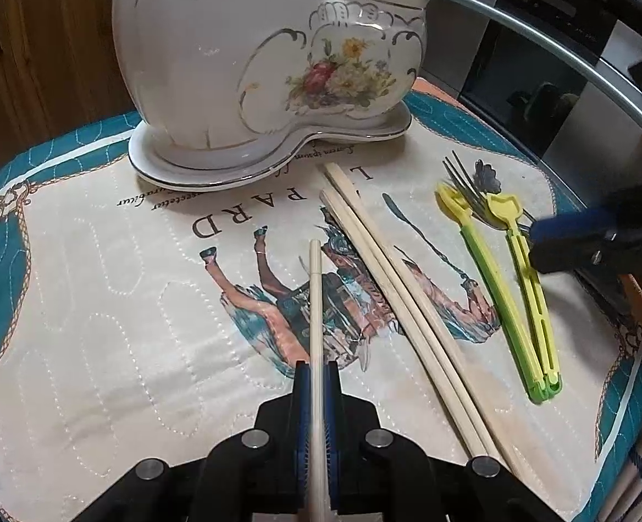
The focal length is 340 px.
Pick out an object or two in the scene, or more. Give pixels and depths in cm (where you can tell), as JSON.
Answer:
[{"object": "single wooden chopstick", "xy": [315, 306], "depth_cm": 14.0}, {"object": "metal rail", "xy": [565, 58]}, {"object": "quilted mat", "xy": [98, 317], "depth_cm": 12.2}, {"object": "white floral ceramic holder", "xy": [258, 58], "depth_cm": 11.1}]

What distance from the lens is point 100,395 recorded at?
103 millimetres

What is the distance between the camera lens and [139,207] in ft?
0.53

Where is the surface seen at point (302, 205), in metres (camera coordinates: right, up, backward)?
(-0.010, 0.029, -0.177)

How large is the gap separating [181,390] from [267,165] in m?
0.11

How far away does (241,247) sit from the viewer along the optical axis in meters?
0.16

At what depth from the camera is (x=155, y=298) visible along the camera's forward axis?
132 millimetres

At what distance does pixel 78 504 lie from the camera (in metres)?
0.07

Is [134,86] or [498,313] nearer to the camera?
[134,86]

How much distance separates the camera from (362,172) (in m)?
0.20

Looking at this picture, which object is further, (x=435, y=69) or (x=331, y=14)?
(x=435, y=69)

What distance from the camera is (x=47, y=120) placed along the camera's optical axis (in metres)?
0.68

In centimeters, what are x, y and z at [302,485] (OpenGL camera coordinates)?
(-0.4, -5.1, -6.4)

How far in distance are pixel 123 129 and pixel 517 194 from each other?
0.29 metres

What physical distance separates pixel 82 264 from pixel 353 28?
0.563 feet

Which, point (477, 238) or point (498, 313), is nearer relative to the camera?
point (498, 313)

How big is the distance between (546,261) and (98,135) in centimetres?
29.1

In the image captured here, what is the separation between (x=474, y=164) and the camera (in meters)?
0.23
